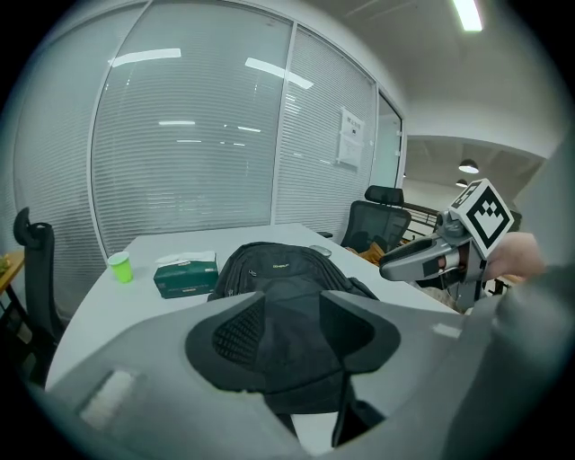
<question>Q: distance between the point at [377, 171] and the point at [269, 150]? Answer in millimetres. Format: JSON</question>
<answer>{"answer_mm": 1400}</answer>
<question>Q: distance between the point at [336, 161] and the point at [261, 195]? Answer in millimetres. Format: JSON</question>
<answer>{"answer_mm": 680}</answer>
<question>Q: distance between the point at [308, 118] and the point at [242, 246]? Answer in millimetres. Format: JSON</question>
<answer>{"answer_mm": 926}</answer>
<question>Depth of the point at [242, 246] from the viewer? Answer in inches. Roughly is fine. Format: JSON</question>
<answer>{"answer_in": 16}</answer>
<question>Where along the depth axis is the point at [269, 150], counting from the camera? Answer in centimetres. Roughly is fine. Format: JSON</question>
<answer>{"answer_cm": 72}</answer>
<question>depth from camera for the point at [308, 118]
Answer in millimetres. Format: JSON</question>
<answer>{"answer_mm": 765}</answer>
